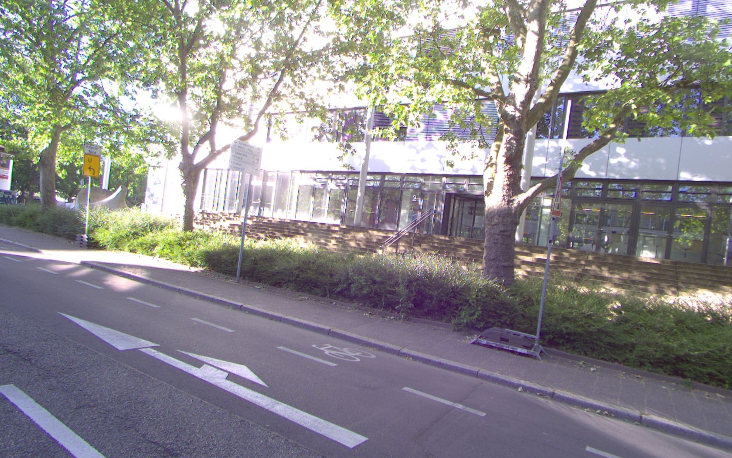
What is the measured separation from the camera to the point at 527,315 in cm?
789

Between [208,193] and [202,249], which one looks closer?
[202,249]

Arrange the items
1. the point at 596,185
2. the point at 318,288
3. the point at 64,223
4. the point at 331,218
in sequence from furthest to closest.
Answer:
the point at 331,218
the point at 596,185
the point at 64,223
the point at 318,288

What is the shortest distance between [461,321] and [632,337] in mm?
2875

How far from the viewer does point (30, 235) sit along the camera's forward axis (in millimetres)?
17490

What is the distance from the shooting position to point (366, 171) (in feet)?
67.5

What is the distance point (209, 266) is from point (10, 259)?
480 cm

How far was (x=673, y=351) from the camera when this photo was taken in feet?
21.5

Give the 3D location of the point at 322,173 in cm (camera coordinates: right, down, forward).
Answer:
(-271, -334, 2715)

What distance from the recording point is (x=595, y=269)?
46.0 ft

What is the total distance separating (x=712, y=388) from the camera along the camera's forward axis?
20.3 feet

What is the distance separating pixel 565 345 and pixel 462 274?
89.2 inches

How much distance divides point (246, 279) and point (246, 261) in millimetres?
548

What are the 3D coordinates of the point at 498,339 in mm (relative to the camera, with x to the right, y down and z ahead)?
(2247, 1798, 7232)

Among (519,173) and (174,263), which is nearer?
(519,173)

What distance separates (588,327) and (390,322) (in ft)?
11.6

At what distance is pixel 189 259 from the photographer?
1269cm

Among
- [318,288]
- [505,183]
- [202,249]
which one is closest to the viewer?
[505,183]

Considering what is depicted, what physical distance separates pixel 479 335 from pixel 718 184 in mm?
14919

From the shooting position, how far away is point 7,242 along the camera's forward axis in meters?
14.8

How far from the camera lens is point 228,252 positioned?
40.6 feet

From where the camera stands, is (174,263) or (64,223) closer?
(174,263)

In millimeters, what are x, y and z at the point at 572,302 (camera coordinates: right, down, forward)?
(3879, 1322, 8024)
